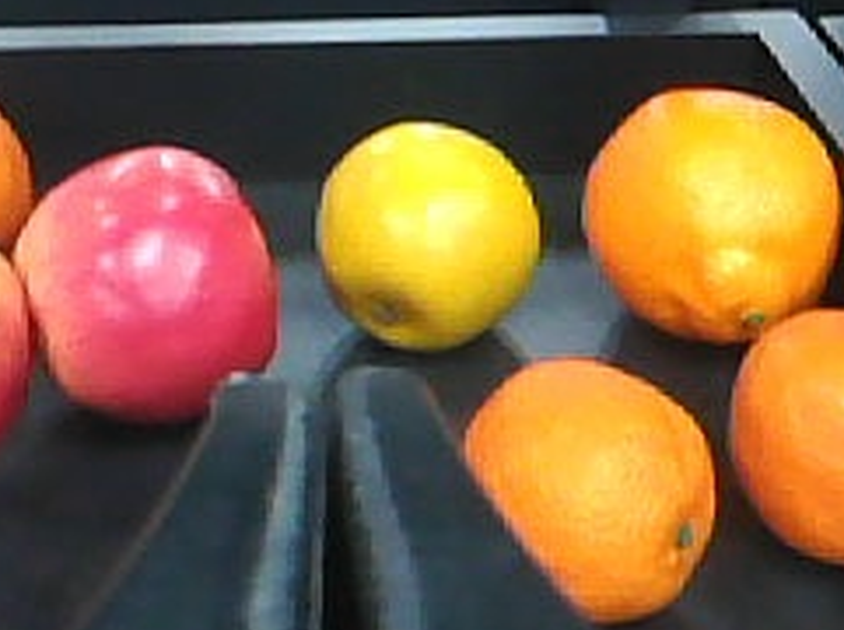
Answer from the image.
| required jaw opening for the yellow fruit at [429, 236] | 8.3 cm. |
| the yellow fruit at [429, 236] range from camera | 61.9 cm. |
